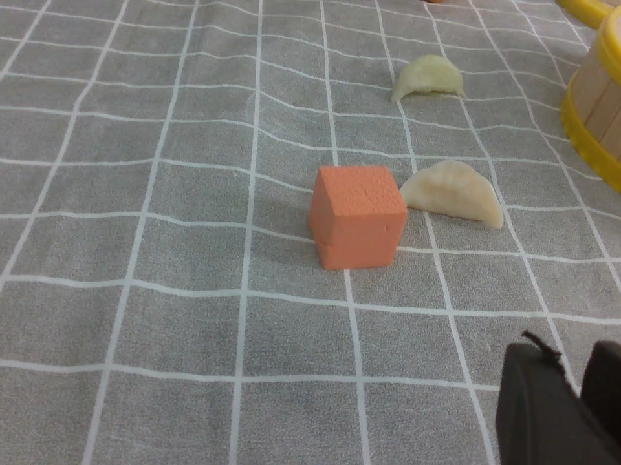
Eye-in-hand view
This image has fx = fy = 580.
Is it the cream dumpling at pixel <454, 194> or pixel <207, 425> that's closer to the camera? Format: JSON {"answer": "pixel <207, 425>"}
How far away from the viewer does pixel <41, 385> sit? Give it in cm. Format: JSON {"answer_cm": 20.9}
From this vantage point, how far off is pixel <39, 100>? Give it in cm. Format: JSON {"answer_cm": 32.6}
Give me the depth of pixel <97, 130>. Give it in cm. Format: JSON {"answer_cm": 31.6}
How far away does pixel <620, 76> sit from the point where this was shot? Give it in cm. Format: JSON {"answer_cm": 35.6}
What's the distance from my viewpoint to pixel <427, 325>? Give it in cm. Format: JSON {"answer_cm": 25.8}
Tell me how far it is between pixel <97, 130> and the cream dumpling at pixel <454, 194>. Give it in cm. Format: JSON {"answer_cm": 19.2}
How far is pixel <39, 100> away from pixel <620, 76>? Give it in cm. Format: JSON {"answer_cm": 34.0}
